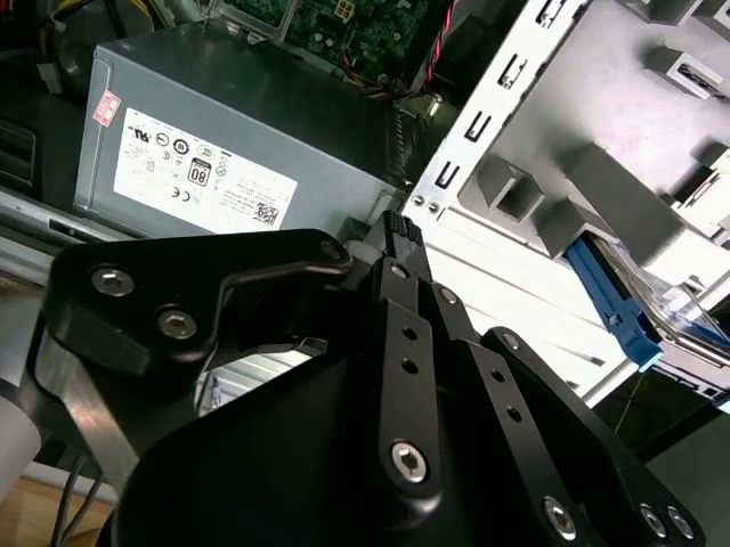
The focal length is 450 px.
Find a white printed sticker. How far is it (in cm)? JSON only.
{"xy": [171, 171], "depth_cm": 20.3}
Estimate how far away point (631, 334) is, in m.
0.256
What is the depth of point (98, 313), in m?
0.067
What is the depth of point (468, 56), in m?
0.175
